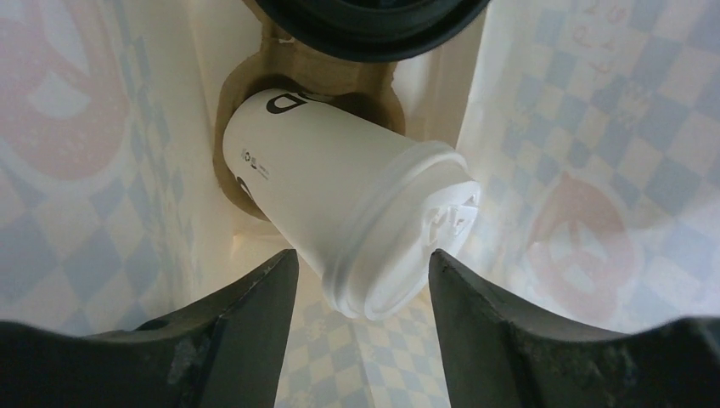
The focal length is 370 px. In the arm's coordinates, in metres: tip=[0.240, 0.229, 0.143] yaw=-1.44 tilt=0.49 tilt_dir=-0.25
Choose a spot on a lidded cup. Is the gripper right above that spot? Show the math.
Lidded cup: pixel (330, 178)
Going straight down, the gripper lands at: (359, 248)
Error right in the image ≈ -0.008 m
Error up in the image ≈ 0.022 m
Image right, in the arm's axes = (cos(yaw), sin(yaw)) = (cos(-1.44), sin(-1.44)) = (0.130, -0.991)
Image up, in the arm's axes = (-sin(yaw), cos(yaw)) = (0.991, 0.130)
Move = error right × image right + error up × image up = -0.008 × (0.130, -0.991) + 0.022 × (0.991, 0.130) = (0.021, 0.011) m
New position = tip + move = (0.240, 0.229) + (0.021, 0.011) = (0.261, 0.240) m
Distance to move = √(0.021² + 0.011²) = 0.024 m
Lined up (within 0.02 m)? 0.024 ≥ 0.02, so no
